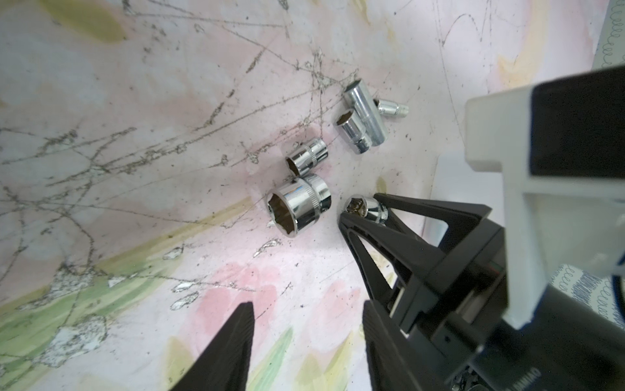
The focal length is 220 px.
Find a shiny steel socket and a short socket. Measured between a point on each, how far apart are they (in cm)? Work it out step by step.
Shiny steel socket: pixel (298, 201), depth ≈ 12.7 cm
Short socket: pixel (361, 205), depth ≈ 18.3 cm
Offset across the image ≈ 5.1 cm
Depth offset = 18.3 - 12.7 = 5.6 cm
Total distance = sqrt(offset across the image^2 + depth offset^2) = sqrt(5.1^2 + 5.6^2) = 7.6 cm
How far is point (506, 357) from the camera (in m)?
0.096
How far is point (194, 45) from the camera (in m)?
0.115
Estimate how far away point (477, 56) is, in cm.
24.6
